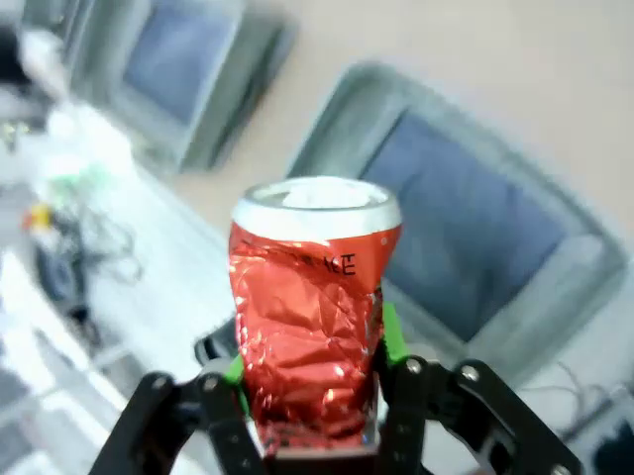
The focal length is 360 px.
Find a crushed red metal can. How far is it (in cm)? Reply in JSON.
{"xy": [313, 239], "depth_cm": 10.3}
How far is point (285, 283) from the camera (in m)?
0.106
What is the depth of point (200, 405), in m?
0.097
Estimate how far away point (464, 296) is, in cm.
35.7
